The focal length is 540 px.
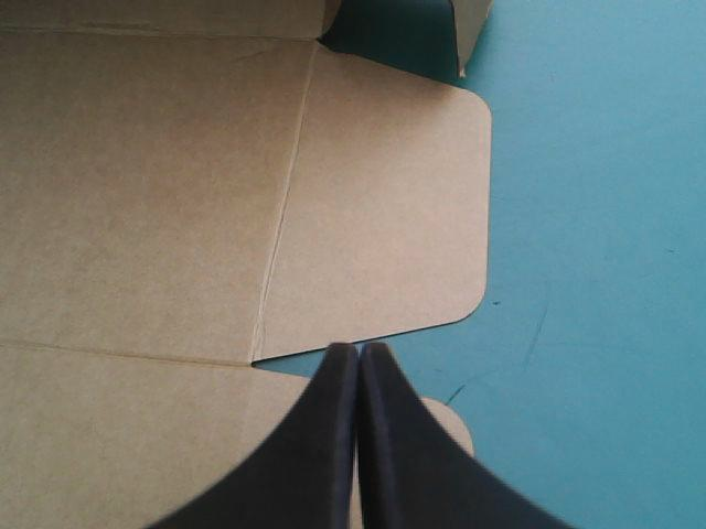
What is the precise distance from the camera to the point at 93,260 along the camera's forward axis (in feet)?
0.80

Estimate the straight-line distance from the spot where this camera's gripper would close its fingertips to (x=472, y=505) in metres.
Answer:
0.06

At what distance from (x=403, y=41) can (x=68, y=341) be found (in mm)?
211

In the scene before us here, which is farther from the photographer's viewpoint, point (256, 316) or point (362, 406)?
point (256, 316)

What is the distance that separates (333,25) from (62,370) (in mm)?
209

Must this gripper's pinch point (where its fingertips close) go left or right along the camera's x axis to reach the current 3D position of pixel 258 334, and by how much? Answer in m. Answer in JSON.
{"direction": "left", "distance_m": 0.040}

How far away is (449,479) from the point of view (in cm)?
7.0

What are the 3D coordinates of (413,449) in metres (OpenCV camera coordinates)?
(0.009, 0.030, 0.078)

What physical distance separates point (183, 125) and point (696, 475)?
0.848 ft

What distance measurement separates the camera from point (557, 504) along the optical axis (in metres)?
0.19

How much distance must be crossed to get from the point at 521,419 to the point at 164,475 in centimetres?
13.5

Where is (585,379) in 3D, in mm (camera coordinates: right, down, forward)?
(89, 54, 209)

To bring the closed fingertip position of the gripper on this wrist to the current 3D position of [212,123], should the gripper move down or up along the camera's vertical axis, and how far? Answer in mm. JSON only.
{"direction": "up", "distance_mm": 88}

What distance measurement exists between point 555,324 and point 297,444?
0.543ft

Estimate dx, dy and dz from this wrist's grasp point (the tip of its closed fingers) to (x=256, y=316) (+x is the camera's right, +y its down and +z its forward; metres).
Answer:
(-0.041, 0.001, 0.106)

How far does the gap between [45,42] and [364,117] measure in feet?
0.59

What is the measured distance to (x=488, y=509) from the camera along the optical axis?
6.3cm

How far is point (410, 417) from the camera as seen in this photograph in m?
0.09

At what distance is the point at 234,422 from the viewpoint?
8.36 inches

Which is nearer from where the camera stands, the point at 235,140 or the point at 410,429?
the point at 410,429

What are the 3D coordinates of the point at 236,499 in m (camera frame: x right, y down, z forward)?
(-0.013, 0.030, 0.064)

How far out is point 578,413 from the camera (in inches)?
8.07

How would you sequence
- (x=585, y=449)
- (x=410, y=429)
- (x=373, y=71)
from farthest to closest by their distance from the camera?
(x=373, y=71) > (x=585, y=449) > (x=410, y=429)

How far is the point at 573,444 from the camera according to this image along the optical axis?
201 millimetres

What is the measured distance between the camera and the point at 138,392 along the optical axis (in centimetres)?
21.9

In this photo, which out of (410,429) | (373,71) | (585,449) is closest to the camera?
(410,429)

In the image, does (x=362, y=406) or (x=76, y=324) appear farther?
(x=76, y=324)
